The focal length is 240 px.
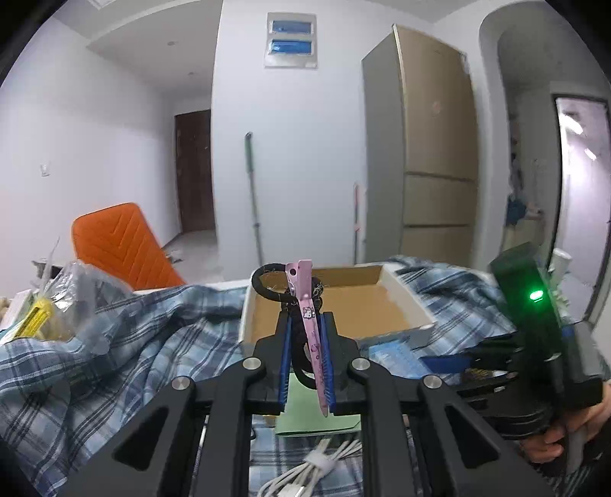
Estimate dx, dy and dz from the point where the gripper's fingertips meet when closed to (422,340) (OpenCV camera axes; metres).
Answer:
(0.153, 0.072, 0.134)

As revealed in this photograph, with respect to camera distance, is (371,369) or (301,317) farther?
(301,317)

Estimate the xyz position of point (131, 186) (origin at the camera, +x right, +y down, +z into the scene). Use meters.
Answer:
(-2.022, -0.830, 2.078)

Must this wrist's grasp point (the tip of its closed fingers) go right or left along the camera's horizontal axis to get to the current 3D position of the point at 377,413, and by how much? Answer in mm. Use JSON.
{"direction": "right", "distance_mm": 20}

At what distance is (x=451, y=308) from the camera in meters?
0.351

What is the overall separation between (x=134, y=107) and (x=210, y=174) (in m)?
1.792

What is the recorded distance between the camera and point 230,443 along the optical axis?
0.042m

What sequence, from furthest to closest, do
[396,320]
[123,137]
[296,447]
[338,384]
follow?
1. [123,137]
2. [396,320]
3. [296,447]
4. [338,384]

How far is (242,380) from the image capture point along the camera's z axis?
0.068 m

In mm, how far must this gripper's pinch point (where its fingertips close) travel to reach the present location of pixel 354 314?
238

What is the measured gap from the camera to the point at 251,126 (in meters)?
1.195

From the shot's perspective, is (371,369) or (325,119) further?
(325,119)

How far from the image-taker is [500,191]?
3.733ft

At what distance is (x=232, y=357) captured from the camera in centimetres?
26.6

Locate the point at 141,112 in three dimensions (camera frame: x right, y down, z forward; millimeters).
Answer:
(-2100, -1860, 2025)

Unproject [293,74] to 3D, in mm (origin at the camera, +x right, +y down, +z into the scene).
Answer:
(-75, -1119, 1110)

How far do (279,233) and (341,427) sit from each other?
4.408 feet

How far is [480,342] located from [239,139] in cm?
140.9

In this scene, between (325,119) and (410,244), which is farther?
(325,119)

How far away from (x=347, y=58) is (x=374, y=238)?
123.1 cm

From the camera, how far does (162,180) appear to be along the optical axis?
296.9cm

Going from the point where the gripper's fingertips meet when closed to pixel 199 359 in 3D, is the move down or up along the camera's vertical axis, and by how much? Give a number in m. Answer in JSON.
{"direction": "down", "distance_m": 0.093}

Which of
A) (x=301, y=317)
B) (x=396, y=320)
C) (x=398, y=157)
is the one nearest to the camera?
(x=301, y=317)

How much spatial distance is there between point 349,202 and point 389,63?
900mm

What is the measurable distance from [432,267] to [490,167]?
4.291ft

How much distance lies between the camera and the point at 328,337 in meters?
0.095

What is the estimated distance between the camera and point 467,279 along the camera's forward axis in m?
0.353
